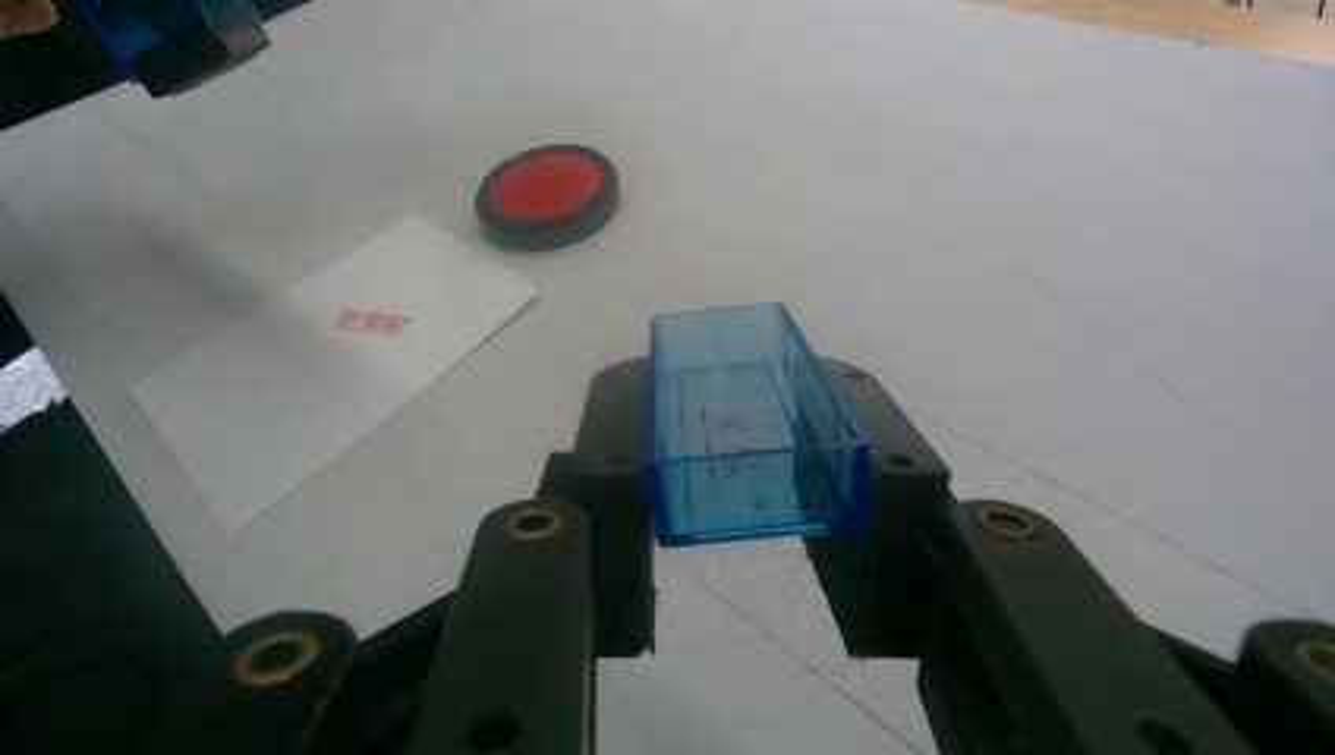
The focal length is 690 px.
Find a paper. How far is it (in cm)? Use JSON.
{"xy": [291, 385], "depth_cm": 28.0}
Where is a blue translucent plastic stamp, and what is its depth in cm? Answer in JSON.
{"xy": [757, 486], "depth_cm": 7.8}
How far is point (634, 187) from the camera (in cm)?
33.7
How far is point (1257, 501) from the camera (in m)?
0.197
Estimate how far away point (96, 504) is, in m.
0.256
